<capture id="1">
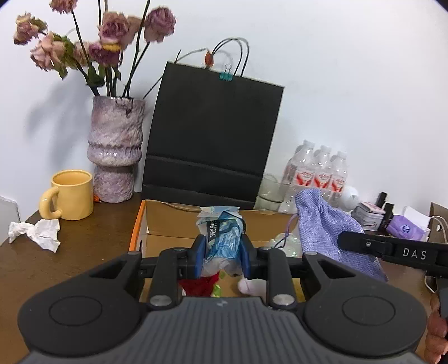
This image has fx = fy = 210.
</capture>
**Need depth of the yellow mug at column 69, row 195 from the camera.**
314 mm

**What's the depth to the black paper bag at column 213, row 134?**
418 mm

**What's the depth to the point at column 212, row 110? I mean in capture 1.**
405 mm

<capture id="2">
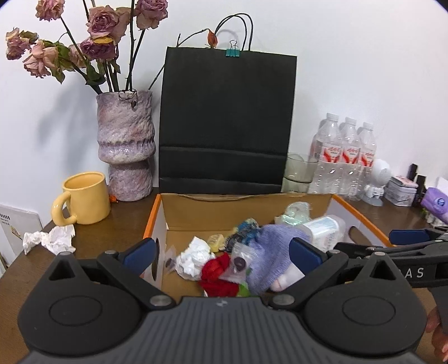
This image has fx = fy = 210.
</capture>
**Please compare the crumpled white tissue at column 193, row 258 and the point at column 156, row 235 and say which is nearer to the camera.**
the crumpled white tissue at column 193, row 258

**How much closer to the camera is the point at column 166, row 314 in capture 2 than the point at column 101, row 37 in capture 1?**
183 mm

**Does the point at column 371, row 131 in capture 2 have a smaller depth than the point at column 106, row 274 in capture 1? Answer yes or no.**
no

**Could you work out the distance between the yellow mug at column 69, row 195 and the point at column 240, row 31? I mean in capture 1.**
542 mm

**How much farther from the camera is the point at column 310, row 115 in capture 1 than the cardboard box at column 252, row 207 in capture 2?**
180 mm

